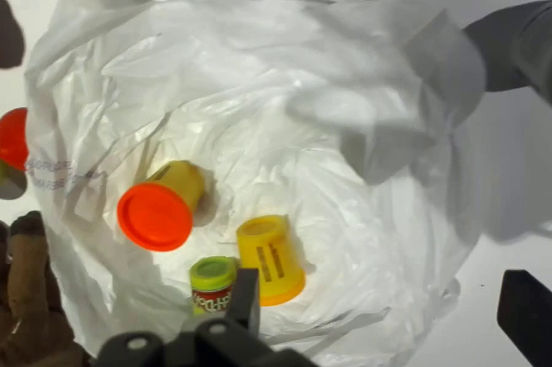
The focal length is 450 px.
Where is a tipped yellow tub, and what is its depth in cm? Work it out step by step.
Pixel: (270, 260)
Edges: (256, 217), (283, 302)
Span in pixels = √((283 − 256)² + (302 − 217)²) = 89 px
True span ≈ 6.8 cm
Distance from the camera = focal length × true span ÷ span in pixels = 450 × 6.8 ÷ 89 = 34.4 cm
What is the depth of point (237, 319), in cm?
12.5
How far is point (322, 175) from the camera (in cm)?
32.3
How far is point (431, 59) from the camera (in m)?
0.228
